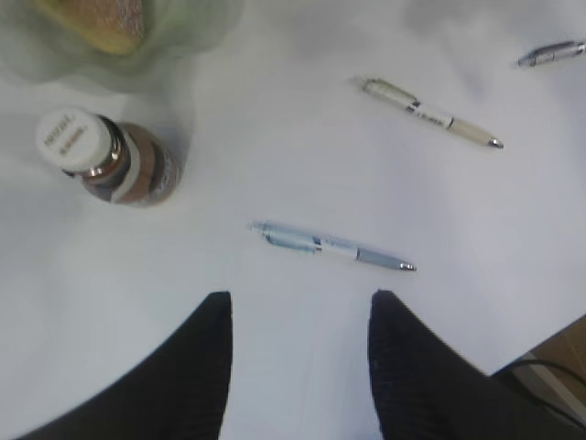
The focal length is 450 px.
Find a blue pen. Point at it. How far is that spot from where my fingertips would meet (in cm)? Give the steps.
Where the fingertips would meet: pixel (301, 324), depth ≈ 12.0 cm
Blue pen: pixel (334, 248), depth ≈ 39.0 cm
Ahead = object depth - fingertip depth = 39.0 - 12.0 = 27.0 cm
Right of the fingertips ≈ 3.3 cm
Down from the fingertips ≈ 0.6 cm
Straight-line distance = √(ahead² + right² + down²) = √(27.0² + 3.3² + 0.6²) = 27.2 cm
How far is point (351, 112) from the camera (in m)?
0.404
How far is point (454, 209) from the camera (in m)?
0.411
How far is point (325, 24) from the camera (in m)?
0.407
